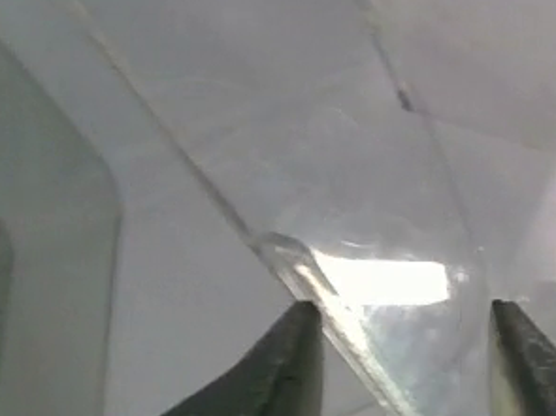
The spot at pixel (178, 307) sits 39.5 cm from the camera.
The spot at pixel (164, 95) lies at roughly 44.2 cm from the camera.
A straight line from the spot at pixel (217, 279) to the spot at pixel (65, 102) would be 11.6 cm long.
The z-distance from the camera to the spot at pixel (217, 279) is 41.0 cm.
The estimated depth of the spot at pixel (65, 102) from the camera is 42.5 cm.
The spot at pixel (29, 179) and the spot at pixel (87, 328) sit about 8.9 cm from each other.
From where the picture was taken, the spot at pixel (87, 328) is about 38.4 cm away.
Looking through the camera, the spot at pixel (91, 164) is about 43.4 cm away.
